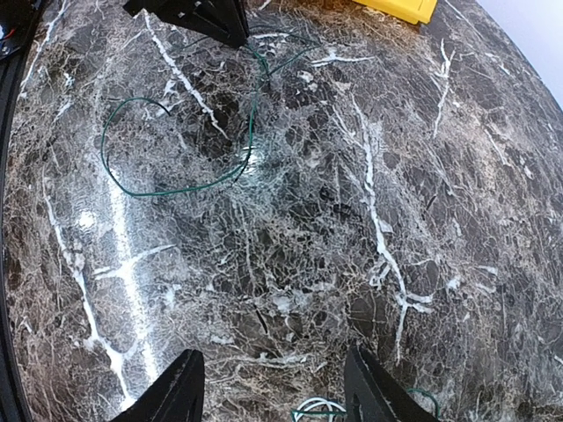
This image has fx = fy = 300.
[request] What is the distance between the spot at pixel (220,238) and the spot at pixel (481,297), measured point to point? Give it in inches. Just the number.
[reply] 8.5
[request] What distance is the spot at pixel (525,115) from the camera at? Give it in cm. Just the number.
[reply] 26.5
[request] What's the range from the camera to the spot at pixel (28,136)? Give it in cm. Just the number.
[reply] 24.4
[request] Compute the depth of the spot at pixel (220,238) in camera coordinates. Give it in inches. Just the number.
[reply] 8.5
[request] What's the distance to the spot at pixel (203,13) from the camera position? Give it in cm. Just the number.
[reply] 22.4
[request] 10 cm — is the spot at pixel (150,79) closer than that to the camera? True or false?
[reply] false
